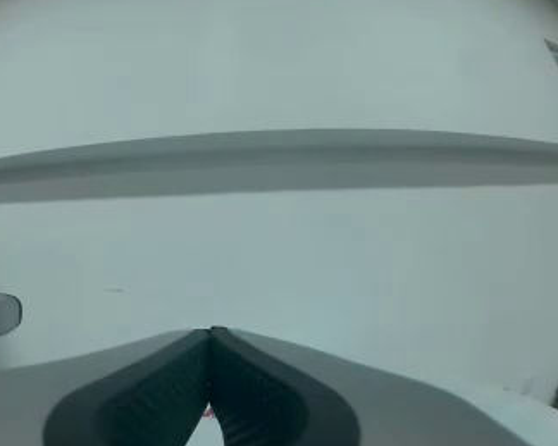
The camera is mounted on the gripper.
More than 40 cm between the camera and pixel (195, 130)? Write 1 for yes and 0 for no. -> 1
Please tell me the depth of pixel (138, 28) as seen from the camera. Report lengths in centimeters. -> Pixel (138, 28) sits about 77.7 cm away.
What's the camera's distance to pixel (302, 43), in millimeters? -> Close to 848 mm.
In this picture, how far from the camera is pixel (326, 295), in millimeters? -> Maybe 889 mm.
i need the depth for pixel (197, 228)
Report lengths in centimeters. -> It's roughly 87.0 cm from the lens.
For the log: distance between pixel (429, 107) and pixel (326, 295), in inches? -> Roughly 30.0 in.
